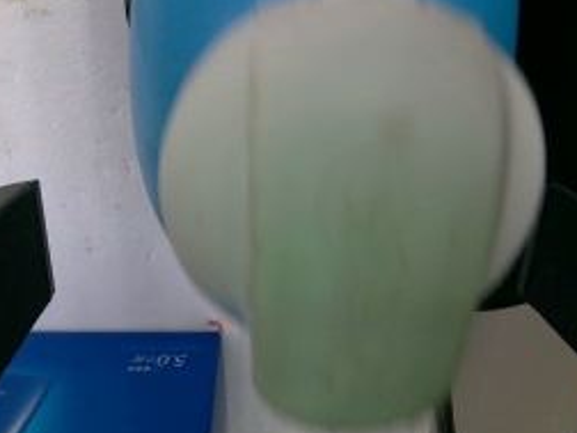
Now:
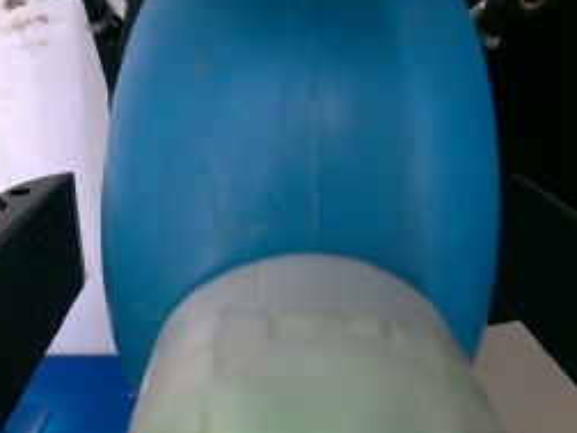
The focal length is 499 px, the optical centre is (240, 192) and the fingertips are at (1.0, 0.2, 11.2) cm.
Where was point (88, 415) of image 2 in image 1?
[86, 387]
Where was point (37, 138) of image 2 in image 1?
[38, 109]
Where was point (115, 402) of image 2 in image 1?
[116, 375]
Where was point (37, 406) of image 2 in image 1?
[35, 378]
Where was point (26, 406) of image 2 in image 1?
[24, 378]
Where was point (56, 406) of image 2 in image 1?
[54, 378]
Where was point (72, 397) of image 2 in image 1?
[70, 370]
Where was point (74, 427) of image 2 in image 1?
[72, 398]
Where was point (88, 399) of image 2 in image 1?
[87, 372]
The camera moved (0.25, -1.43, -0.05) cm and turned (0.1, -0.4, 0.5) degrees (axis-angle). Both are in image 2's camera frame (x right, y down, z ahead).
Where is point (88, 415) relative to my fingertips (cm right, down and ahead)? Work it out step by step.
Match in image 1: (86, 387)
Lens distortion: small
Without the rotation = (86, 387) rotated by (-0.1, 0.4, -0.5) degrees = (91, 389)
Disparity in y = 389 - 415 = -26 px
Pixels from centre = 389 - 192 = 197 px
Depth = (focal length * move down - pixels from centre * move ahead) / disparity = (499 * (-1.43) - 197 * (-0.05)) / (-26) = (-713.57 - (-9.85)) / (-26) = -703.72 / (-26) = 27.1 cm
Right of the camera ~ -8.4 cm
Down from the camera ~ 12.2 cm
Offset = (right, down, depth) - fingertips = (-8.4, 12.2, 27.1) - (1.0, 0.2, 11.2) = (-9.4, 12.0, 15.9) cm
Between the fingers? no
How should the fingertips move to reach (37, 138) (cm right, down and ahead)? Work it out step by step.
Match in image 1: (38, 109)
Lens distortion: small
Without the rotation = (38, 109) rotated by (-0.1, 0.4, -0.5) degrees = (41, 112)
Disparity in y = 112 - 138 = -26 px
Pixels from centre = 112 - 192 = -80 px
Depth = (focal length * move down - pixels from centre * move ahead) / disparity = (499 * (-1.43) - (-80) * (-0.05)) / (-26) = (-713.57 - 4) / (-26) = -717.57 / (-26) = 27.6 cm
Right of the camera = (x - centre x) * depth / focal length = (37 - 240) * 27.6 / 499 = -11.2 cm
Down from the camera = (y - centre y) * depth / focal length = (138 - 192) * 27.6 / 499 = -3.0 cm
Offset = (right, down, depth) - fingertips = (-11.2, -3.0, 27.6) - (1.0, 0.2, 11.2) = (-12.2, -3.2, 16.4) cm
Between the fingers? no
